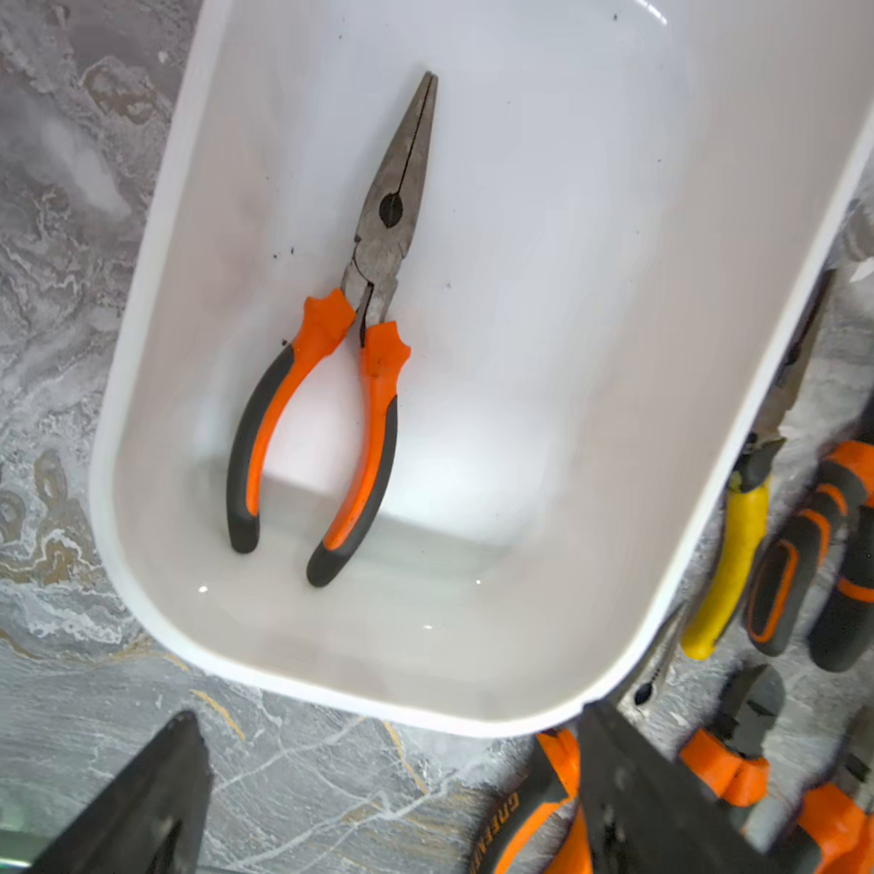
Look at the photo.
Side offset from my fingertips to the white storage box at (650, 147)? No need to be exact. Tell me briefly.
Probably 10 centimeters to the right.
Within 4 centimeters, is the end effector aimed at the wide-spread orange pliers at (398, 186)?
no
How far forward, along the gripper's axis, is the wide-spread orange pliers at (398, 186) from the tips of the jaws? No need to be exact. Tell me briefly.
12 centimeters ahead.
How far back from the lens is the white storage box at (650, 147)? No need to be exact. Tell me briefly.
18 centimeters, roughly.
Per the end effector's camera, does it need to go up or down to point at the white storage box at (650, 147)? Tell me briefly.
Move the hand up.
